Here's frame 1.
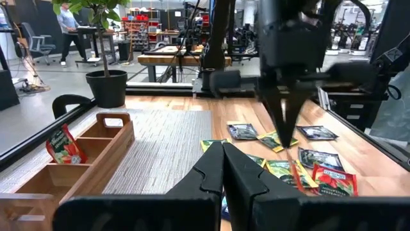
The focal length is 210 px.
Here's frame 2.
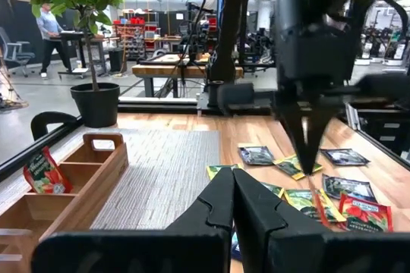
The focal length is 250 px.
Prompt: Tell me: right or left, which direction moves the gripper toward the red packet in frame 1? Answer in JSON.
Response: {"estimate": "right"}

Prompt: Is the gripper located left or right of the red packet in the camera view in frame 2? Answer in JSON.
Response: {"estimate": "left"}

